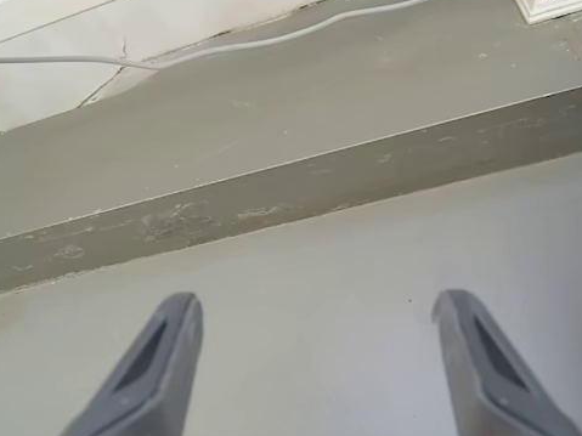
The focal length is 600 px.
Question: Not the pixel distance, the real one: how far is the raised step seen at column 201, row 156 from the point at column 388, row 339?
[A] 50 cm [B] 16 cm [C] 88 cm [D] 29 cm
Answer: D

Question: Give me the range from the camera to the point at column 388, row 339.
[A] 88 cm [B] 48 cm
Answer: B

Question: Which is farther away in this picture, the point at column 472, row 175 or the point at column 130, row 119?
[A] the point at column 130, row 119 [B] the point at column 472, row 175
Answer: A

Question: Verify: the raised step seen at column 201, row 156 has smaller depth from the camera than the point at column 378, row 358.
[A] Yes [B] No
Answer: B

Question: How much distance separates the camera from the point at column 10, row 368?
[A] 483 cm [B] 123 cm [C] 62 cm [D] 244 cm
Answer: C

Question: What's the distance to the point at column 273, row 324 from the camera position?
[A] 78 cm [B] 53 cm
Answer: B

Question: Please tell me the depth of the point at column 23, row 337 as seen from the camera.
[A] 46 cm [B] 64 cm
Answer: B

